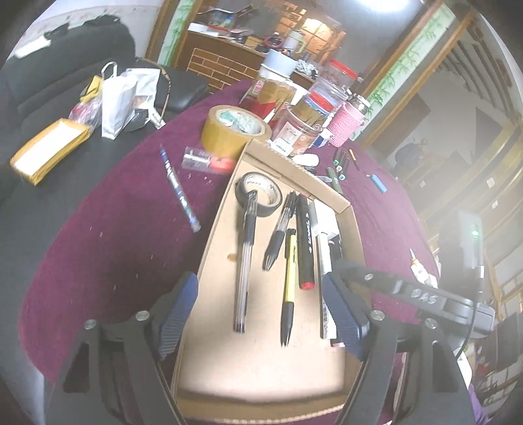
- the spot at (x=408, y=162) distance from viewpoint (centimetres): 253.9
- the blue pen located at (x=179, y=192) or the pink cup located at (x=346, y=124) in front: blue pen
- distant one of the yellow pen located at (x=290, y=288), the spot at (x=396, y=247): spot at (x=396, y=247)
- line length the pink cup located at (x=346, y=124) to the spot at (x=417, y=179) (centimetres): 339.3
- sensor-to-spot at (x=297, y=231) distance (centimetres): 26.3
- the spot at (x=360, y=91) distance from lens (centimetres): 102.5
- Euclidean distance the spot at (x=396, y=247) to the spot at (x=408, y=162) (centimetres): 314.0
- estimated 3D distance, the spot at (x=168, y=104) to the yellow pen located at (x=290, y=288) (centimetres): 106.4
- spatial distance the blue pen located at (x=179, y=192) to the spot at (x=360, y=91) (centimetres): 138.5
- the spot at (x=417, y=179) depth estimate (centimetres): 272.2
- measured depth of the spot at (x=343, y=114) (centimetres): 50.0
